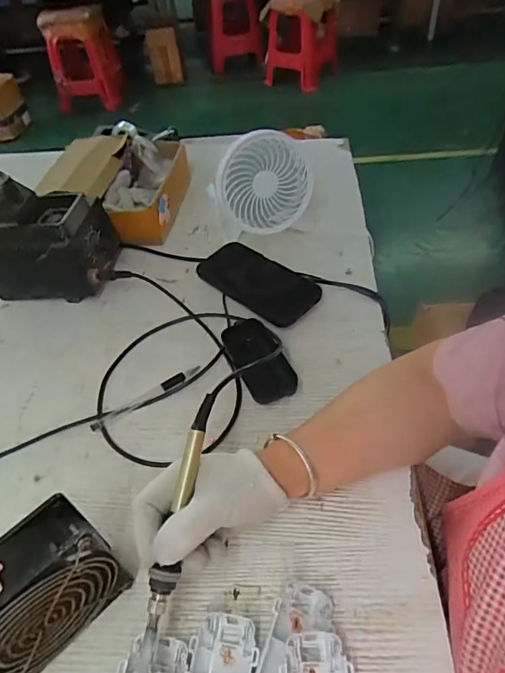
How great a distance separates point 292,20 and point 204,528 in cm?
272.3

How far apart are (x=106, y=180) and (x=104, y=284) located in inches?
7.16

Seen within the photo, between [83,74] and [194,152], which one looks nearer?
[194,152]

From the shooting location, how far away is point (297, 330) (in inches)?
21.42

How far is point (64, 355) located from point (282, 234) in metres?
0.331

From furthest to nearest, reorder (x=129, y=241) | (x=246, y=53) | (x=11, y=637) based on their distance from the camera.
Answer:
(x=246, y=53)
(x=129, y=241)
(x=11, y=637)

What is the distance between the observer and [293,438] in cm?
40.2

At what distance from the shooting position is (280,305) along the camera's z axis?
22.14 inches

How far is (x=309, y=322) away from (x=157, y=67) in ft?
6.099

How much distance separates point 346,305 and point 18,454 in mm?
399

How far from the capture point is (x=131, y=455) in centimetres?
45.5

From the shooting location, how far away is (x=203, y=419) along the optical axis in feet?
1.219

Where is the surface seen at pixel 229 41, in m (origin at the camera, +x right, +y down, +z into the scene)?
(-0.109, -1.382, 2.143)

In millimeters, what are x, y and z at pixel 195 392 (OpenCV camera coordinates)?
(-62, 61, 499)

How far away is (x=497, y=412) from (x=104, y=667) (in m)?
0.376

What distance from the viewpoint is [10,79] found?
72.13 inches

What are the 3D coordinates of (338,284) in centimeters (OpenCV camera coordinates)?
(10.9, -6.6, 58.4)

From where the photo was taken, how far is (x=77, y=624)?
34.8 centimetres

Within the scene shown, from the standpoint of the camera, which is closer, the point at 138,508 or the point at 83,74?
the point at 138,508

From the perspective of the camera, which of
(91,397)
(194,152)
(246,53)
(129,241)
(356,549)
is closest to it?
(356,549)

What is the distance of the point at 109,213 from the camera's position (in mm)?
620

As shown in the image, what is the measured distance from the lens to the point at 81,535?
0.293 metres

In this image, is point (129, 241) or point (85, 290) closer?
point (85, 290)
